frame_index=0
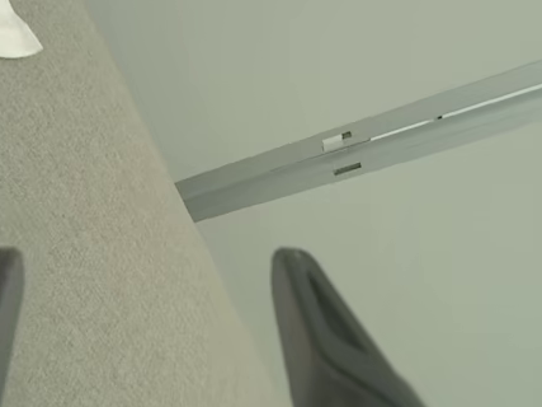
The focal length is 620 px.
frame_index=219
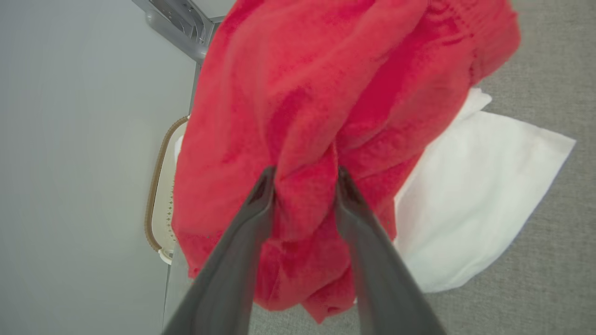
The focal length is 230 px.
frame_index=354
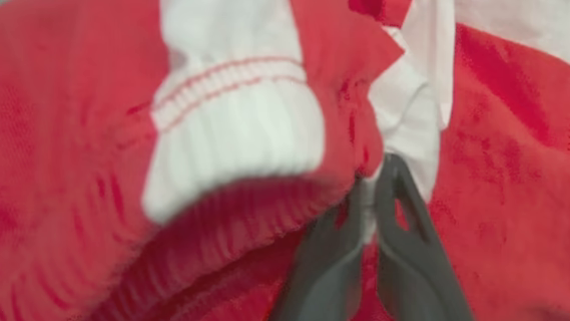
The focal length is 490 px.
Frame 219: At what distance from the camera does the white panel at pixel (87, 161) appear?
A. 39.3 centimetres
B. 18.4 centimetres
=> A. 39.3 centimetres
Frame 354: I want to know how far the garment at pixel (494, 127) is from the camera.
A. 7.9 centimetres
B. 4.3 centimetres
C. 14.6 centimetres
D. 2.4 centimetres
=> C. 14.6 centimetres
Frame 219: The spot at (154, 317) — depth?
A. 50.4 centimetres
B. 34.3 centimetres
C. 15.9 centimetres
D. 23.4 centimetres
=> A. 50.4 centimetres
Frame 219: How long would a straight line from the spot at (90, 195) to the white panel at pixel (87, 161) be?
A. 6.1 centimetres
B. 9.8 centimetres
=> A. 6.1 centimetres
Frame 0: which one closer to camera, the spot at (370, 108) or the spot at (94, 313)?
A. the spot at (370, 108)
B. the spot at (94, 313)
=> B. the spot at (94, 313)
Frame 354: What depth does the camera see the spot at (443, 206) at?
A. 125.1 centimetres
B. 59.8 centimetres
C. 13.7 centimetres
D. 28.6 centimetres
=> C. 13.7 centimetres
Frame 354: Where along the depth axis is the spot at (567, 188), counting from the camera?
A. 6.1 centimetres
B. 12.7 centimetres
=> B. 12.7 centimetres
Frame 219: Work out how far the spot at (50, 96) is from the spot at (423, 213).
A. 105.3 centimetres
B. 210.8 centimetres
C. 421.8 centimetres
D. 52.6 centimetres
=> D. 52.6 centimetres
